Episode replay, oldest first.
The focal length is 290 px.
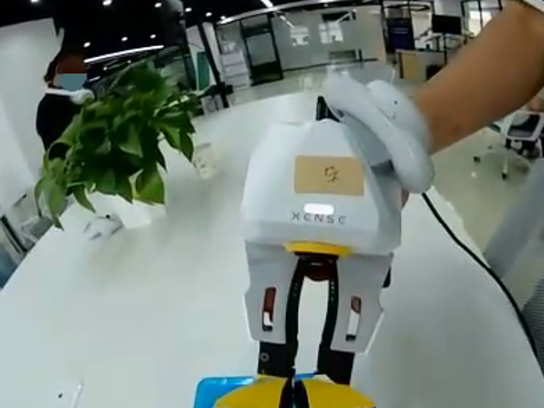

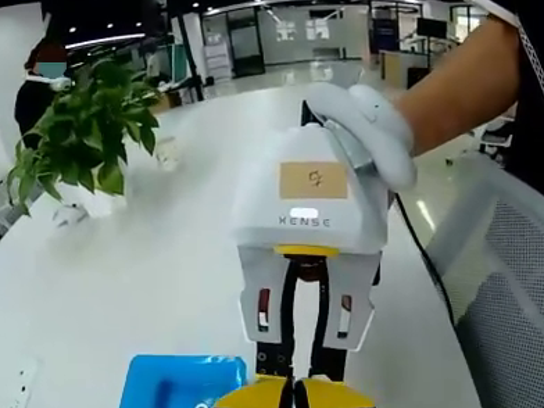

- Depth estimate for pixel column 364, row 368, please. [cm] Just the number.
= 25.2
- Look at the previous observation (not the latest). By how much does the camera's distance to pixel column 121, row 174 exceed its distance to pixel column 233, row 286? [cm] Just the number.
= 9.8
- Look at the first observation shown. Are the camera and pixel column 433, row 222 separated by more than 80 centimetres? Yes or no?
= No
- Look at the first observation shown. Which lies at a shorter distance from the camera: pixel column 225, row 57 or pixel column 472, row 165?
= pixel column 472, row 165
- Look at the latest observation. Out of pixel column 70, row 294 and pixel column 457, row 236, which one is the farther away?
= pixel column 70, row 294
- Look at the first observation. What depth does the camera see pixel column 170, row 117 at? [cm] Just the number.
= 52.9
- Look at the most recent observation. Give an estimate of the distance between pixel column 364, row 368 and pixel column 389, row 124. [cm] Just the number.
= 24.9
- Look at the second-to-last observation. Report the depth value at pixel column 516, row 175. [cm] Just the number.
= 168.8
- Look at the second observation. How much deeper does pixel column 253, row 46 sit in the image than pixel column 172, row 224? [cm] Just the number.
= 534.6
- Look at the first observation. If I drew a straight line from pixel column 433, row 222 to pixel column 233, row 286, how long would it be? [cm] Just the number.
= 32.1
